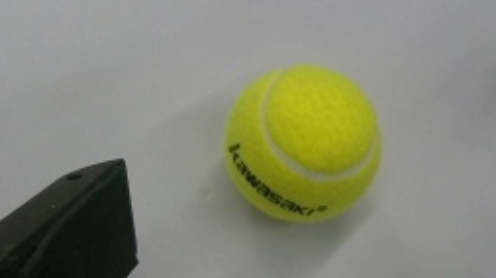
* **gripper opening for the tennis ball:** 60 mm
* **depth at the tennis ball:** 152 mm
